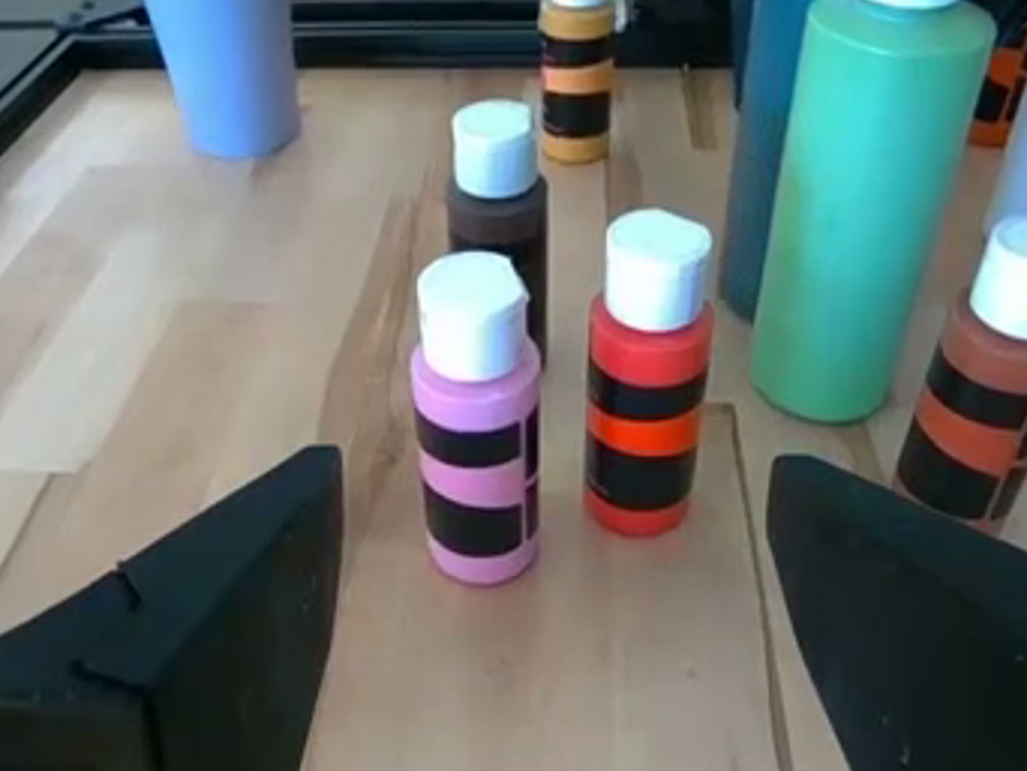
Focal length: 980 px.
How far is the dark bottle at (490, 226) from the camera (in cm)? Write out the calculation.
Real size ≈ 3.1 cm
Edges: (448, 228), (544, 225)
Size in pixels = √((544 − 448)² + (228 − 225)²) = 96 px
Depth = focal length × real size / size in pixels = 980 × 3.1 / 96 = 31.6 cm
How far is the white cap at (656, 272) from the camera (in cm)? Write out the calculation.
Real size ≈ 3.1 cm
Edges: (653, 331), (660, 212)
Size in pixels = √((660 − 653)² + (331 − 212)²) = 119 px
Depth = focal length × real size / size in pixels = 980 × 3.1 / 119 = 25.5 cm
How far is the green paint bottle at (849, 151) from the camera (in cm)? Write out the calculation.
Real size ≈ 4.8 cm
Edges: (787, 136), (953, 178)
Size in pixels = √((953 − 787)² + (178 − 136)²) = 171 px
Depth = focal length × real size / size in pixels = 980 × 4.8 / 171 = 27.5 cm
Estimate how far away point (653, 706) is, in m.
0.26
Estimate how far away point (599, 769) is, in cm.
24.2
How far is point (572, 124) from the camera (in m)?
0.47
